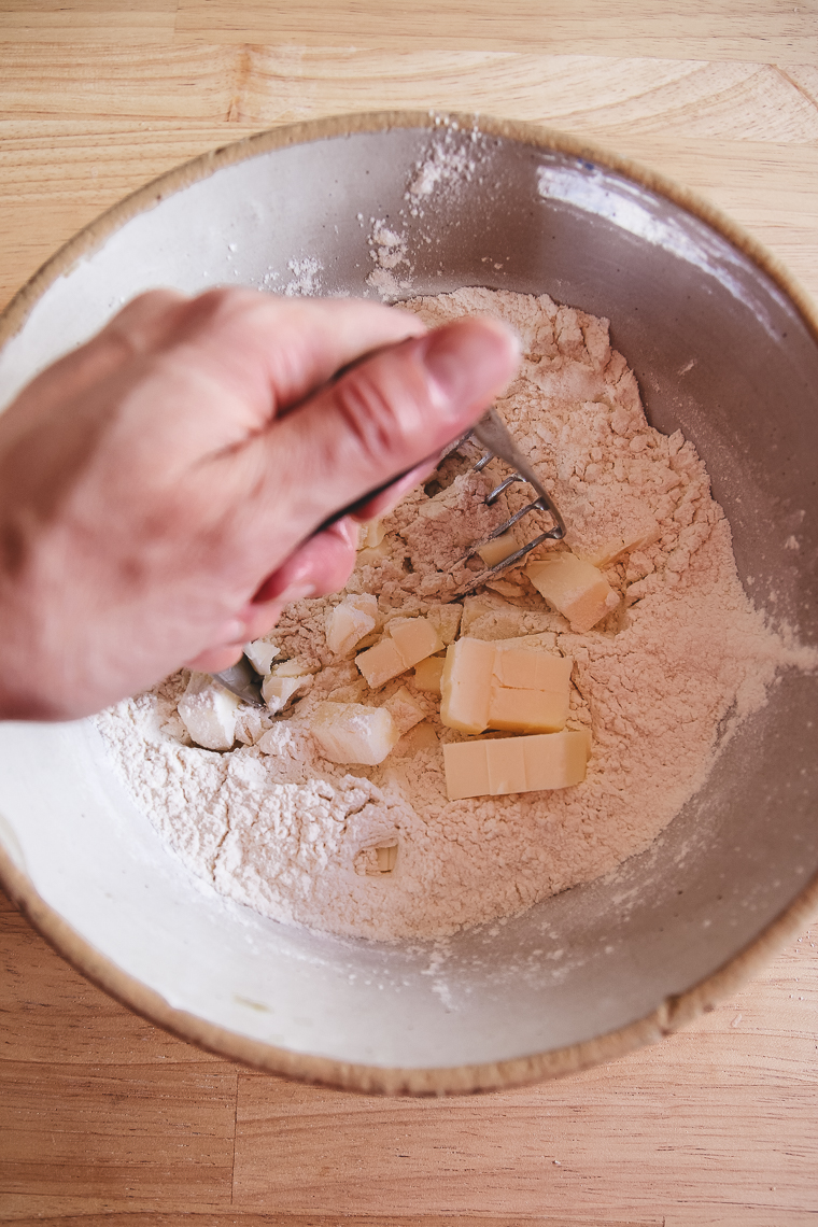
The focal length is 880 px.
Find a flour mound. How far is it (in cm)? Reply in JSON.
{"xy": [619, 676], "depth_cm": 29.0}
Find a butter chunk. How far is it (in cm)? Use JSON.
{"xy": [516, 764], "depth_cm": 28.2}
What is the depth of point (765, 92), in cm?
34.1
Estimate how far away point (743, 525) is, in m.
0.30
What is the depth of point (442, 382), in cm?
20.3
